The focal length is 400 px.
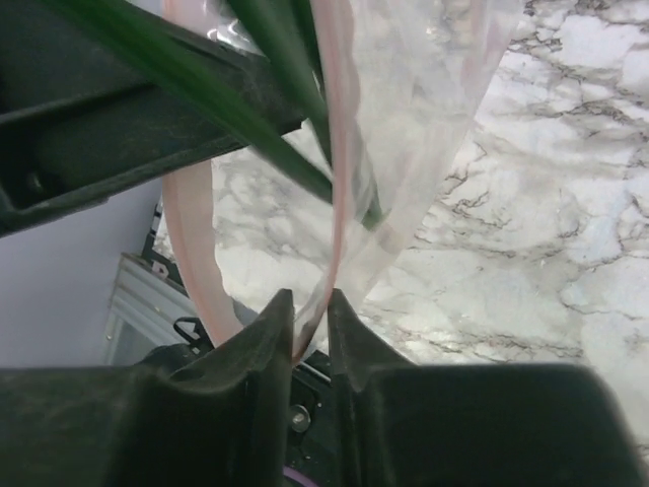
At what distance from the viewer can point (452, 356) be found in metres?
0.37

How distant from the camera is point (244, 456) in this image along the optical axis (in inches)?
2.42

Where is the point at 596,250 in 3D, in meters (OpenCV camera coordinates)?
(0.219, 0.004, 0.320)

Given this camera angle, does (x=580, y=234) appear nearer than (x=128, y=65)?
No

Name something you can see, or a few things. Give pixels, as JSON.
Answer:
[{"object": "zipper", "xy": [343, 183]}]

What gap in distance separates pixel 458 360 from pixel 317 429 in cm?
17.9

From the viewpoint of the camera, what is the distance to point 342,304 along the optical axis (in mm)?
123

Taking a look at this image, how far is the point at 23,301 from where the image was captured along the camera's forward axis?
1.723 ft

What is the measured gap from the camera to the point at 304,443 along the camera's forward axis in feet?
1.47

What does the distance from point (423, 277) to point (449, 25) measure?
232mm

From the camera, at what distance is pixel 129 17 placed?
98mm

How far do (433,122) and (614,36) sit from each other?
0.502 ft

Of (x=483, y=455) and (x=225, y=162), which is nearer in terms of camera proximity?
(x=483, y=455)

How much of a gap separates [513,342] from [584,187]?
0.14 m

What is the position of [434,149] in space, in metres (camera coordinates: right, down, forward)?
(0.103, -0.092, 0.383)

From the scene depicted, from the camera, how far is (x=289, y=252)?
468 mm

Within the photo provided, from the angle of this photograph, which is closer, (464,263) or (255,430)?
(255,430)

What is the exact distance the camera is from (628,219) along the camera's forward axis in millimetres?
310
